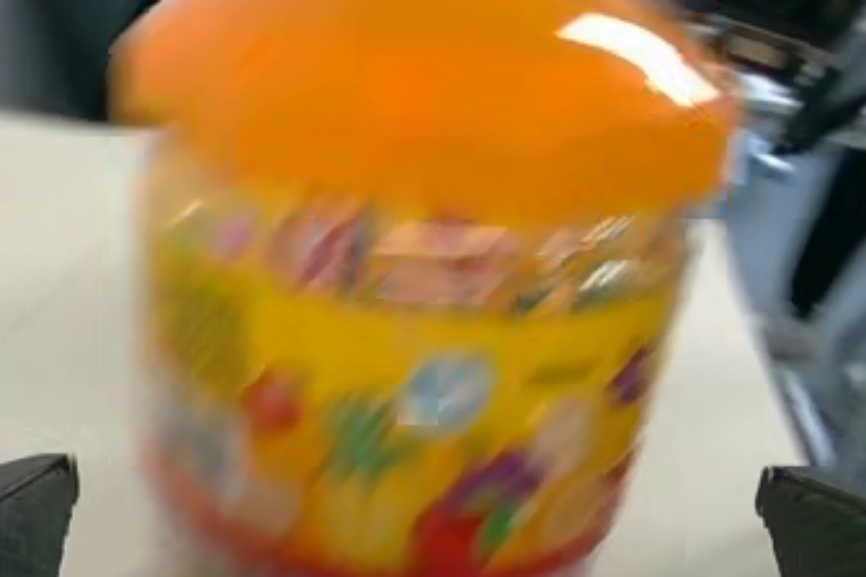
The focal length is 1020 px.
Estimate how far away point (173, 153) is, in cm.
21.9
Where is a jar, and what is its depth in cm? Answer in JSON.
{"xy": [418, 325], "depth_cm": 20.3}
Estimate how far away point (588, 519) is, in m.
0.247
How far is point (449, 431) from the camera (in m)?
0.215
